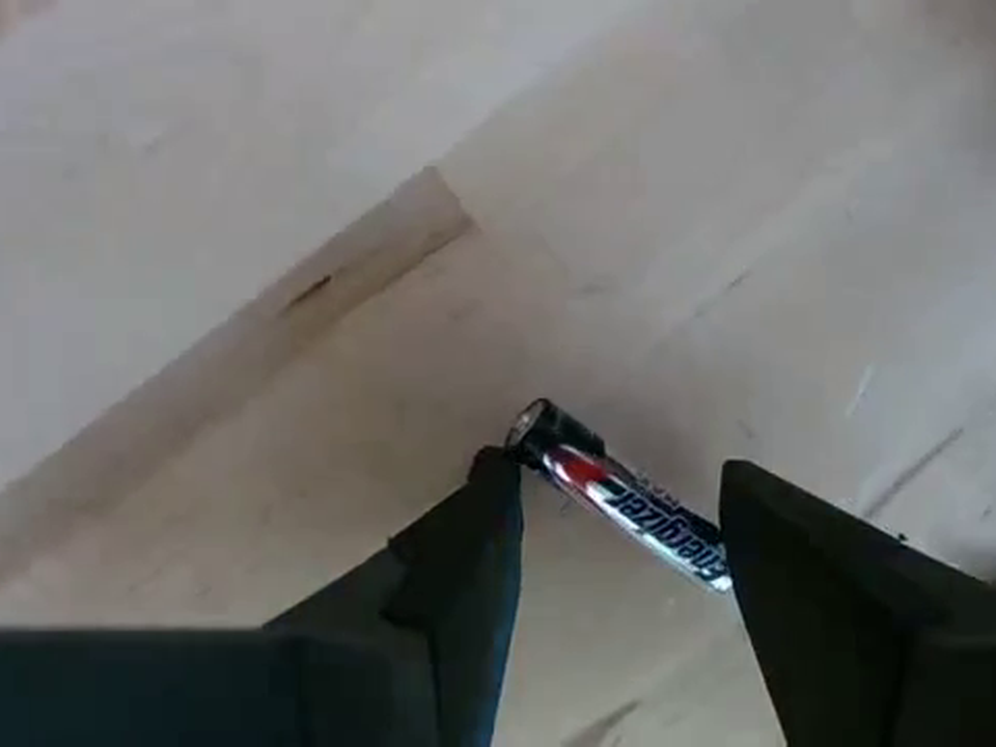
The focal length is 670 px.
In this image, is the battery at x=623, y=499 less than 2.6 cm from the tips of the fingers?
yes
